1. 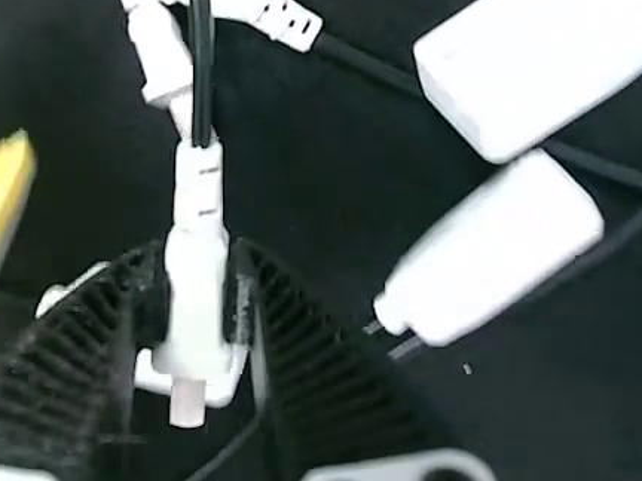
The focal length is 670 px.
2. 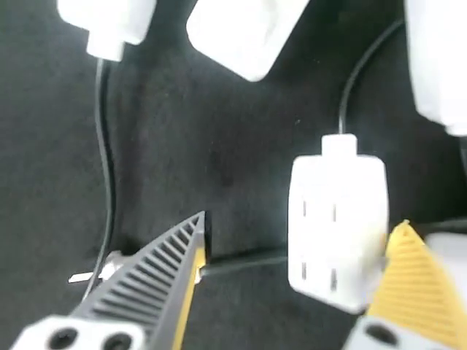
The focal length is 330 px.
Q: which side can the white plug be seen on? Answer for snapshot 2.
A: Right.
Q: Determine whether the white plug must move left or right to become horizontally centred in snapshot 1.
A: Left.
